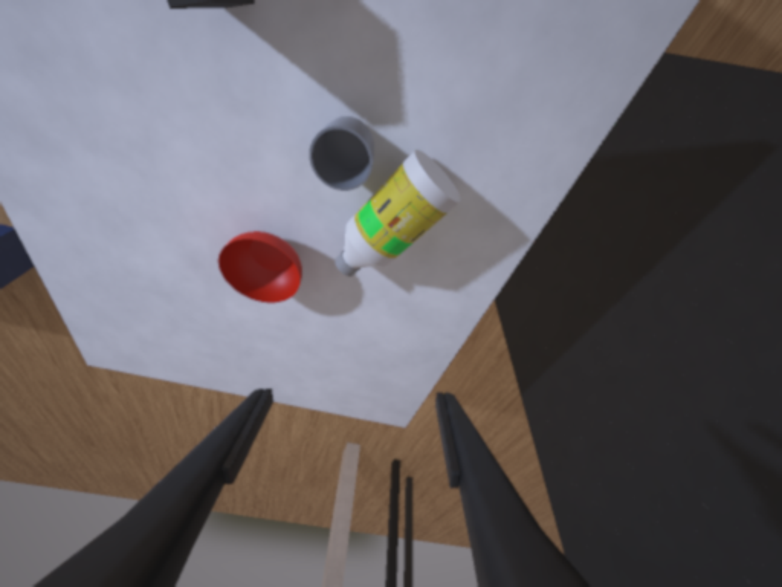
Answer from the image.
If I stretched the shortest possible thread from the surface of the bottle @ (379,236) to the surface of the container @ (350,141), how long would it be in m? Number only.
0.02
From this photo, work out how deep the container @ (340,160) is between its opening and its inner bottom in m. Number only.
0.05
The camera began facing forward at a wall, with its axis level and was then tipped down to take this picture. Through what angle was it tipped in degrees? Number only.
49
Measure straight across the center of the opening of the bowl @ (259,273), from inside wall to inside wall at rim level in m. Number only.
0.10
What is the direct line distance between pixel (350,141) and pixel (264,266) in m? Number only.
0.21
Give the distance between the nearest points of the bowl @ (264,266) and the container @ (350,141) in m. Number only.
0.10
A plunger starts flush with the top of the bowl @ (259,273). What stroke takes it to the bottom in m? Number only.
0.04
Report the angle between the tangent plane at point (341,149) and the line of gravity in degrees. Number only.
90
